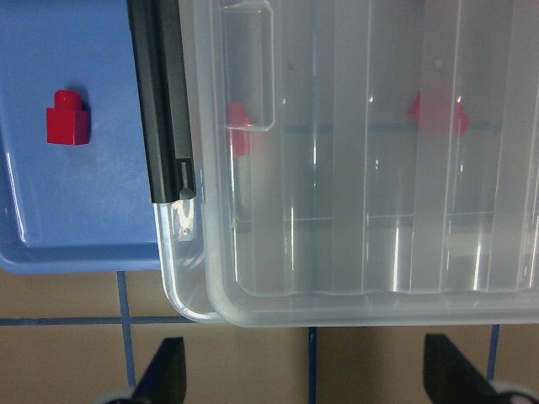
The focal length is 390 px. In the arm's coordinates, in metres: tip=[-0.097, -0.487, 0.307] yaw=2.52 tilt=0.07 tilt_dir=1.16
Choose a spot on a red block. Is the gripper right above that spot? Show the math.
Red block: pixel (68, 122)
Where the gripper would land: (280, 205)
Gap right in the picture ≈ -0.227 m
Gap up in the picture ≈ 0.102 m
Picture right, in the arm's axes = (cos(yaw), sin(yaw)) = (cos(2.52), sin(2.52)) = (-0.813, 0.582)
Picture up, in the arm's axes = (-sin(yaw), cos(yaw)) = (-0.582, -0.813)
Move = gap right × picture right + gap up × picture up = -0.227 × (-0.813, 0.582) + 0.102 × (-0.582, -0.813) = (0.125, -0.215) m
New position = tip + move = (-0.097, -0.487) + (0.125, -0.215) = (0.028, -0.702) m
Length of the move = √(0.125² + (-0.215)²) = 0.249 m
Lined up (within 0.02 m)? 0.249 ≥ 0.02, so no
